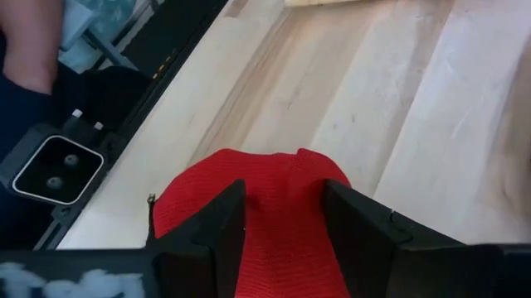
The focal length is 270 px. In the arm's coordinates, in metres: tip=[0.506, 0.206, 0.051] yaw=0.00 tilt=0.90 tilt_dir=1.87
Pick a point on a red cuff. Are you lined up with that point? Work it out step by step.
Red cuff: pixel (278, 217)
Spot straight below the gripper: (290, 193)
Gap right in the picture ≈ -0.005 m
Gap up in the picture ≈ -0.009 m
Picture right, in the arm's axes = (cos(yaw), sin(yaw)) = (cos(0.00), sin(0.00)) = (1.000, 0.000)
Picture up, in the arm's axes = (-sin(yaw), cos(yaw)) = (0.000, 1.000)
Move = gap right * picture right + gap up * picture up = -0.005 * (1.000, 0.000) + (-0.009) * (0.000, 1.000) = (-0.005, -0.009) m
New position = tip + move = (0.506, 0.206) + (-0.005, -0.009) = (0.501, 0.197) m
Length of the move = sqrt((-0.005)^2 + (-0.009)^2) = 0.010 m
Lined up (within 0.02 m)? 0.010 < 0.02, so yes
